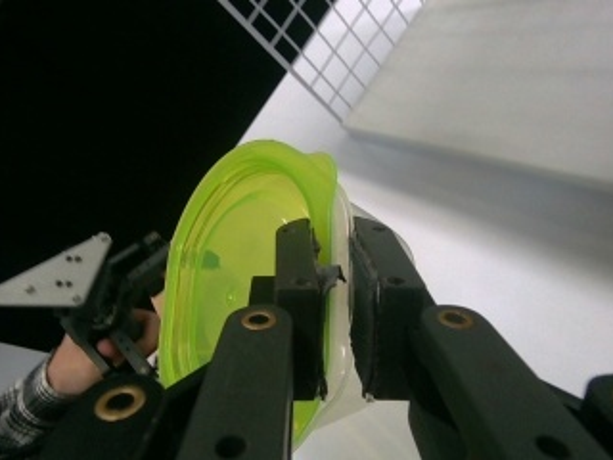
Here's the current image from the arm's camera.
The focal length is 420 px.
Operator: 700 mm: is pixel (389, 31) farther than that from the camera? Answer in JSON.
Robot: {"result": false}
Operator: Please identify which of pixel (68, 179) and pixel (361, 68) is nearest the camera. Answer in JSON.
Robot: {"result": "pixel (361, 68)"}
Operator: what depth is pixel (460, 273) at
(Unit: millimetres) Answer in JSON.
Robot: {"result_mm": 261}
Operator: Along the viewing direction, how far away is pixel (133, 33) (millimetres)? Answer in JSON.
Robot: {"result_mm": 1049}
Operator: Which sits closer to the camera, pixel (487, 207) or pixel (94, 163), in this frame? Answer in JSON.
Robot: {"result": "pixel (487, 207)"}
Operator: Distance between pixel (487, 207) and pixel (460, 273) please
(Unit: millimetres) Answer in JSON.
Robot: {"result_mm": 46}
